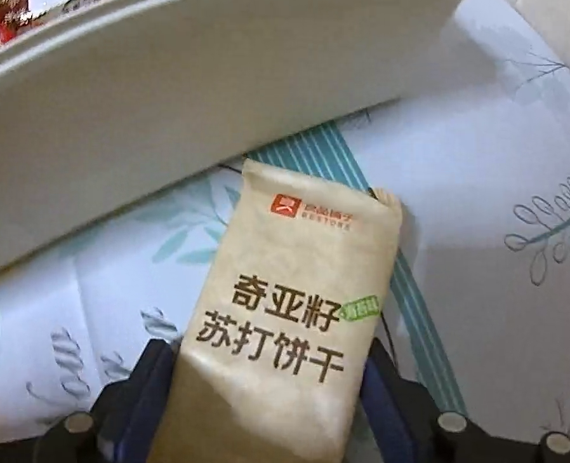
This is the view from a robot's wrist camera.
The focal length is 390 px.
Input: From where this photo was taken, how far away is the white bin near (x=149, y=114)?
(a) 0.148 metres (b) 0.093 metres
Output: (b)
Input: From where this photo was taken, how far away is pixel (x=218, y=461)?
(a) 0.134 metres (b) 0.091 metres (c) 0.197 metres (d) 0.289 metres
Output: (b)
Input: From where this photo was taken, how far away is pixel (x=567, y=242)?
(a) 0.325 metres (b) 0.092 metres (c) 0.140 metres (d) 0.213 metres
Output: (c)
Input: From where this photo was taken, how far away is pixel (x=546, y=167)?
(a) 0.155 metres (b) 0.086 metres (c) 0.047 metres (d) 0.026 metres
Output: (a)
